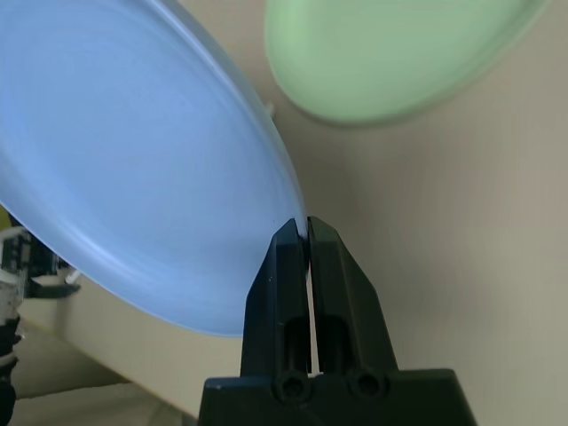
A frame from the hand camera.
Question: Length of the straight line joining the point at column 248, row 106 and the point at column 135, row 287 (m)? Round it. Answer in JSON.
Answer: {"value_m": 0.16}

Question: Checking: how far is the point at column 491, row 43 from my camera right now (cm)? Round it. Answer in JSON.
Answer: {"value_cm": 18}

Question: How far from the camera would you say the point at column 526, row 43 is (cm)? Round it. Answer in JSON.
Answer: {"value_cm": 18}

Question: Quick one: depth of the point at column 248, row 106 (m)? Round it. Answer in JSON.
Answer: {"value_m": 0.09}

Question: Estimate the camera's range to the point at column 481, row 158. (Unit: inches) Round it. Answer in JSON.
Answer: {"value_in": 7}

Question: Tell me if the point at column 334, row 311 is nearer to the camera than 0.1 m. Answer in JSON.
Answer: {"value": true}

